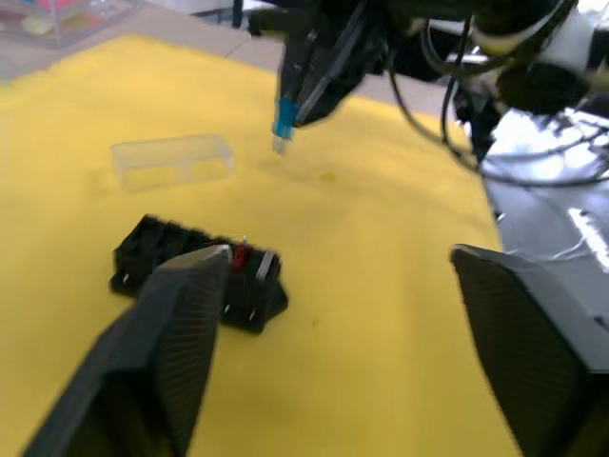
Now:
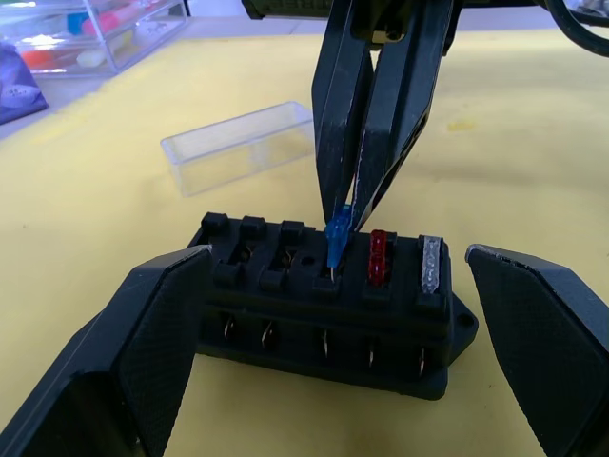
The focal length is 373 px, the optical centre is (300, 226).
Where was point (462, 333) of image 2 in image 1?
[279, 305]
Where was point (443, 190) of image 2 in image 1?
[300, 222]
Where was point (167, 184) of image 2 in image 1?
[111, 179]
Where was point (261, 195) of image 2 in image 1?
[181, 202]
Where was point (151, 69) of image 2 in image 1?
[100, 59]
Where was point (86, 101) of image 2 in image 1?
[35, 79]
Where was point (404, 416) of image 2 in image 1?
[238, 341]
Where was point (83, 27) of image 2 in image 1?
out of view
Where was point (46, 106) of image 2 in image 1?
out of view
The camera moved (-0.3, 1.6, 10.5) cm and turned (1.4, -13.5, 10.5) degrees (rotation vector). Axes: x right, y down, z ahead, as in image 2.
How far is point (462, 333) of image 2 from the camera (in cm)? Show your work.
In image 1: (279, 305)
Lens distortion: small
With the camera's turn undone = (279, 305) rotated by (-1.4, 13.5, -10.5) degrees = (383, 311)
Disparity in x = 383 - 462 = -79 px
Pixels from centre = 383 - 300 = 83 px
Depth = (focal length * move right - pixels from centre * move ahead) / disparity = (373 * (-0.3) - 83 * 10.5) / (-79) = (-111.9 - 871.5) / (-79) = -983.4 / (-79) = 12.4 cm
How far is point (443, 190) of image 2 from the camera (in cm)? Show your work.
In image 1: (300, 222)
Lens distortion: small
With the camera's turn undone = (300, 222) rotated by (-1.4, 13.5, -10.5) degrees = (389, 223)
Disparity in x = 389 - 443 = -54 px
Pixels from centre = 389 - 300 = 89 px
Depth = (focal length * move right - pixels from centre * move ahead) / disparity = (373 * (-0.3) - 89 * 10.5) / (-54) = (-111.9 - 934.5) / (-54) = -1046.4 / (-54) = 19.4 cm
